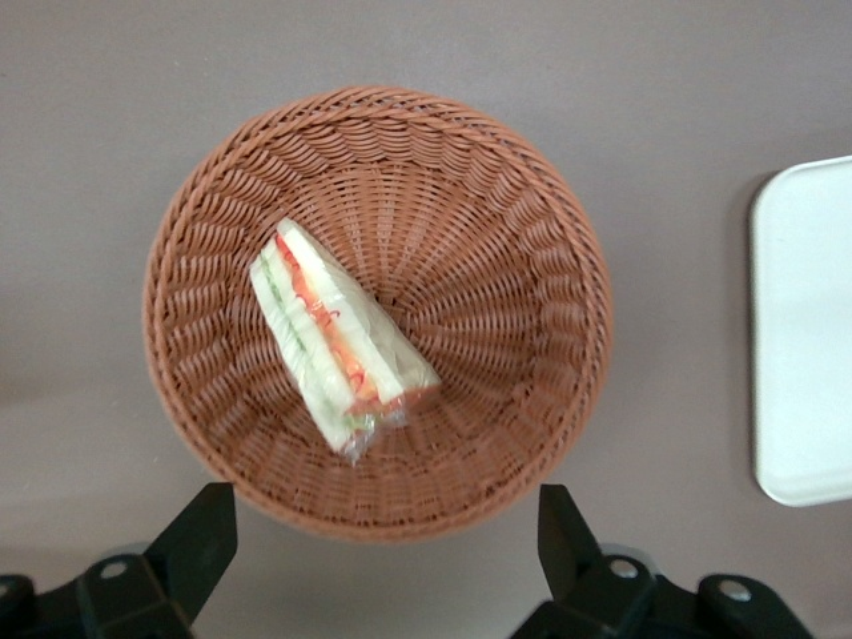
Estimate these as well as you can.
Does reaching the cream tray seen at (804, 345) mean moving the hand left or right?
Looks like right.

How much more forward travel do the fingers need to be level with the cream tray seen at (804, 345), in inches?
Roughly 8.9 inches ahead of the tips.

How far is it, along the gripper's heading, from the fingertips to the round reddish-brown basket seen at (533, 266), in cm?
The round reddish-brown basket seen at (533, 266): 20.0 centimeters.

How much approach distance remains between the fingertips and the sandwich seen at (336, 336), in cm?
Approximately 11.9 centimeters.

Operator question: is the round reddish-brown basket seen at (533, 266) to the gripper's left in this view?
no

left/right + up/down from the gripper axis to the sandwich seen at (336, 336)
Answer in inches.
It's 1.5 inches left and 1.1 inches up.

